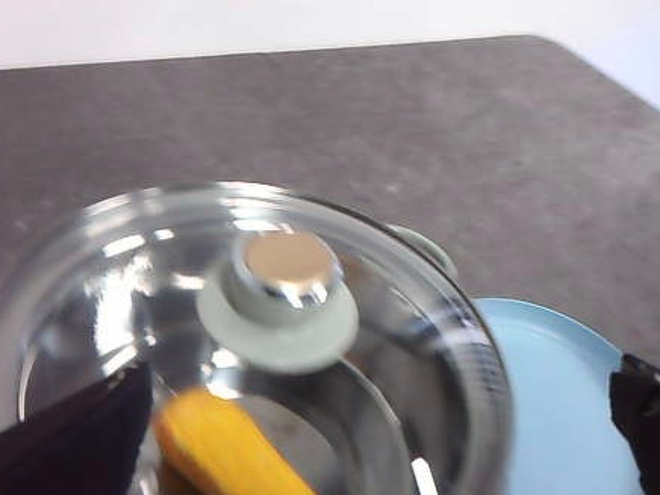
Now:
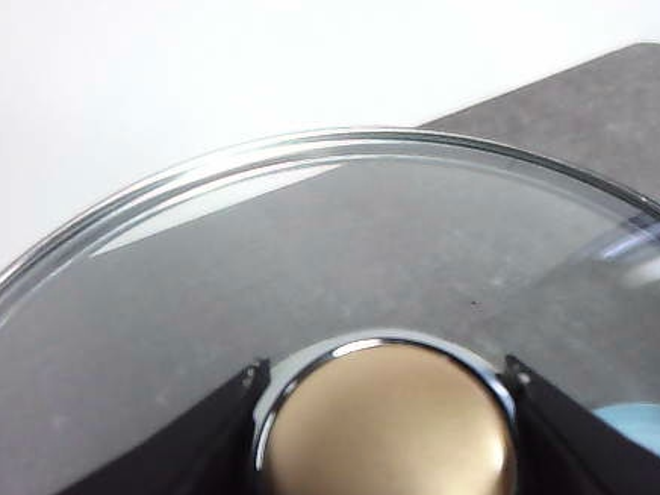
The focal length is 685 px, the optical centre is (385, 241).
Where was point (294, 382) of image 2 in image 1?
moved
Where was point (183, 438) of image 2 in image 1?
on the gripper
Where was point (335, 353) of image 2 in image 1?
moved
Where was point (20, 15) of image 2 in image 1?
out of view
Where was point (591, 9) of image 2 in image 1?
out of view
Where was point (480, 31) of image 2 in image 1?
out of view
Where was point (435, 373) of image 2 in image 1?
moved
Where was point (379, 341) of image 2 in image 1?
moved
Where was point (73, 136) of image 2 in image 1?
out of view
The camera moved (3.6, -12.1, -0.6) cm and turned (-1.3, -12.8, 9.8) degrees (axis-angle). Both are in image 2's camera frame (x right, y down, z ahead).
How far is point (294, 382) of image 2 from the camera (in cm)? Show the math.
Match in image 1: it moved, so can't triangulate
Depth by eye: about 11.0 cm
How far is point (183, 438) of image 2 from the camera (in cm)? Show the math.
Match in image 1: it moves with the camera, so can't triangulate
Depth by eye: about 9.7 cm
